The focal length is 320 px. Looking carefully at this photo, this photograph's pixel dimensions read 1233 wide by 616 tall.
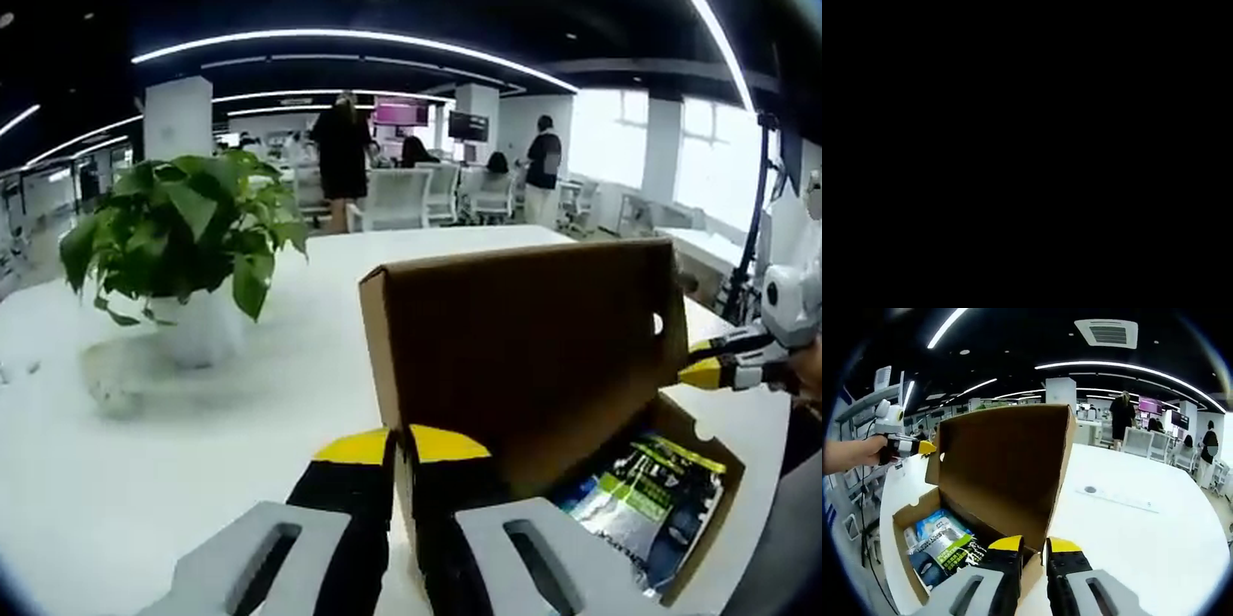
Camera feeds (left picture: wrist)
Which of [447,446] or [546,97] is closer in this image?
[447,446]

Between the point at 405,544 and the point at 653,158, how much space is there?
5.658 metres

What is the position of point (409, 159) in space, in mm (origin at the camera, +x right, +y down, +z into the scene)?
(-1, -1391, 2740)

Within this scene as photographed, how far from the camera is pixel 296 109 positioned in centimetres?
526.1

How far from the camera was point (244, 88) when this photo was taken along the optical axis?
4394 millimetres

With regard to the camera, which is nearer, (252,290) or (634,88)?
(252,290)

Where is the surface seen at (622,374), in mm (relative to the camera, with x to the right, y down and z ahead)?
(185, 60, 225)

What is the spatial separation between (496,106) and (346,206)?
5552 mm

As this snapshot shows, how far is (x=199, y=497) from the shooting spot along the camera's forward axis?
8.54 inches

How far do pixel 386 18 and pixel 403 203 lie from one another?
3.021 metres

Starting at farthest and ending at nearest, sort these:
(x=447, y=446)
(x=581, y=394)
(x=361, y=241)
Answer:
1. (x=361, y=241)
2. (x=581, y=394)
3. (x=447, y=446)

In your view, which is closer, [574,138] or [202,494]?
[202,494]

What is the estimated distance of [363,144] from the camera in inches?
96.26

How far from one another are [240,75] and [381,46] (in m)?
2.648

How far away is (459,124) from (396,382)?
405.8cm

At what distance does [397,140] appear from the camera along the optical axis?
317.2 centimetres

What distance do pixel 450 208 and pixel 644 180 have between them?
12.200ft

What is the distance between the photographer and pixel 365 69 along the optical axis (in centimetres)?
468.9

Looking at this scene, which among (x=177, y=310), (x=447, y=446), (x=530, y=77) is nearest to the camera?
(x=447, y=446)

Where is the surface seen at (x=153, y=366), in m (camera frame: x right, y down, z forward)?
(-0.398, 0.100, 0.364)

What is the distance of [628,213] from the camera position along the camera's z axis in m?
4.015

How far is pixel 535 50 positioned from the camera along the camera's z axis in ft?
11.540

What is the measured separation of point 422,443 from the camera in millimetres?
96
